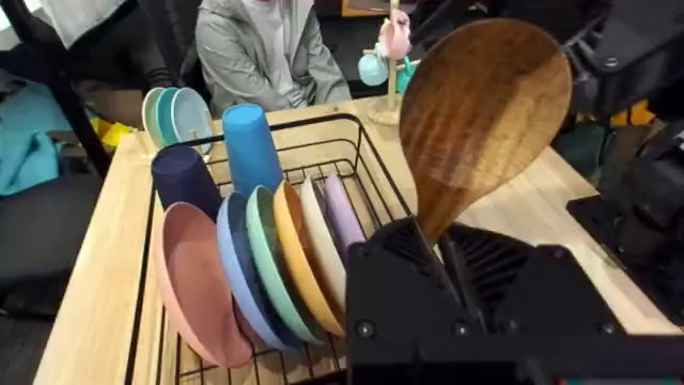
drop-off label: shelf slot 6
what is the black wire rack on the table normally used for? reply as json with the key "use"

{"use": "holding and drying dishes"}

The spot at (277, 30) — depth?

About 1167 millimeters

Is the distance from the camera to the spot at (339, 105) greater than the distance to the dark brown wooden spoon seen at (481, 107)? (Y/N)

Y

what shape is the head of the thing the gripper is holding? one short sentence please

it's a rounded oval.

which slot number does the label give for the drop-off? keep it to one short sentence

the label says slot 6.

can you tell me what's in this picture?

a black gripper holds a wooden spoon over a light wood table with a wire rack of colorful plates and cups, and someone in a grey jacket is sitting behind it.

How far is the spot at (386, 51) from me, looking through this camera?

About 668 millimeters

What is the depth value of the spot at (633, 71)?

About 175 millimeters

